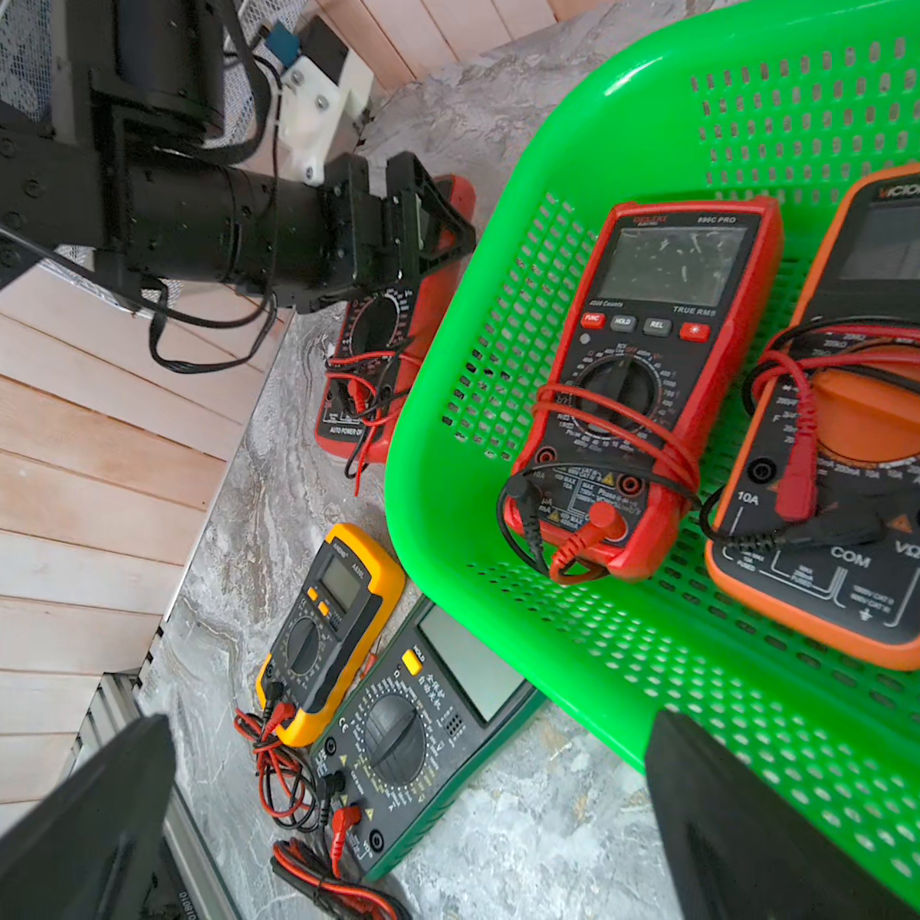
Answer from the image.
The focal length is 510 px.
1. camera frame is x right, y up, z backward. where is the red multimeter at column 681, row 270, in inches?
4.9, 3.1, -9.4
